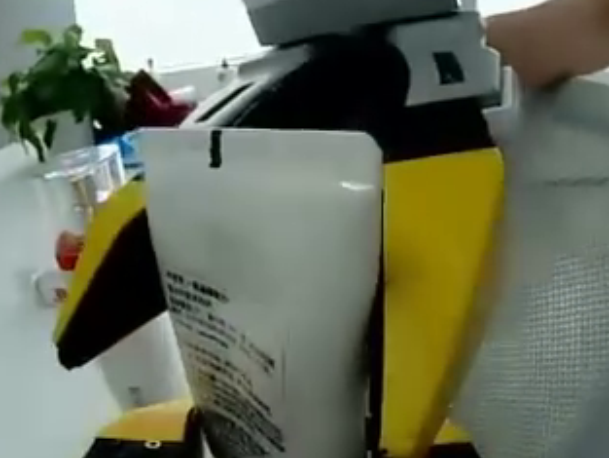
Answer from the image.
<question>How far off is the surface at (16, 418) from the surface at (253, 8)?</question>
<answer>Going straight from the surface at (253, 8) to the surface at (16, 418) covers 11.5 in.</answer>
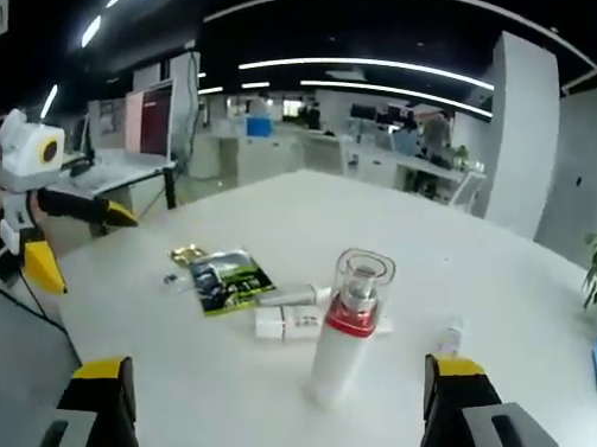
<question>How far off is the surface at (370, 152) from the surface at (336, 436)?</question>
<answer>Going straight from the surface at (336, 436) to the surface at (370, 152) covers 106.2 in.</answer>
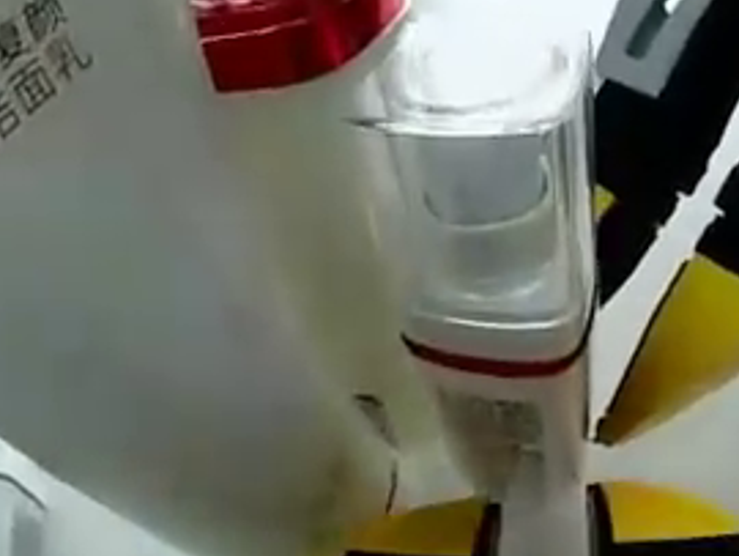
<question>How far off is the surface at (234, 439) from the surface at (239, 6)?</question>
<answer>Going straight from the surface at (239, 6) to the surface at (234, 439) covers 2.3 in.</answer>
